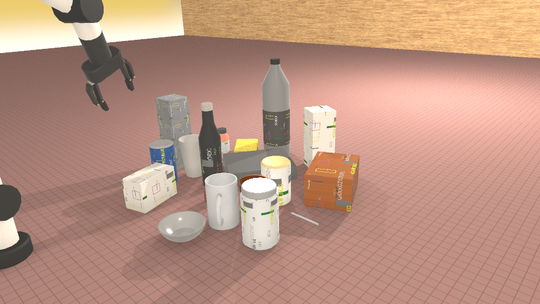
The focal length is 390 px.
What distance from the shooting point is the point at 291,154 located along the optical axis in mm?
1293

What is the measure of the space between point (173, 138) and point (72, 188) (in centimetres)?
31.2

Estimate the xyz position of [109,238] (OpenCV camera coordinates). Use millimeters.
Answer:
(-353, 191, 856)

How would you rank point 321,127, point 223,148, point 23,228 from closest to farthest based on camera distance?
point 23,228
point 321,127
point 223,148

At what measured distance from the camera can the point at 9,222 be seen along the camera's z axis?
770 millimetres

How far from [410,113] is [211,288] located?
1.309m

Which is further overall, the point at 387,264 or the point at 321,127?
the point at 321,127

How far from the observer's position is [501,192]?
1009 mm

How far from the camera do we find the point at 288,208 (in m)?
0.959

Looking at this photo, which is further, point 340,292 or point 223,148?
point 223,148

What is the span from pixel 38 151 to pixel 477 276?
1.397m

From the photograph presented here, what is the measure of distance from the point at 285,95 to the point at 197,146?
1.029 ft

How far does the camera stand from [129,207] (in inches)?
38.36

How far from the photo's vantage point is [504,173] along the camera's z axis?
1113mm

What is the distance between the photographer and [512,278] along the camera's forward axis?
2.308ft

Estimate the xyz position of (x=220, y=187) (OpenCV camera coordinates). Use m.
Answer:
(-0.106, 0.077, 0.838)

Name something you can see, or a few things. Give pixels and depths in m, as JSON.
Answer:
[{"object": "box", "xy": [331, 181], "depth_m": 0.921}, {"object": "bowl", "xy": [182, 226], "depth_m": 0.883}, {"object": "mug", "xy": [222, 201], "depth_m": 0.849}]

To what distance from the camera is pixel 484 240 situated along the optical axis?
812mm
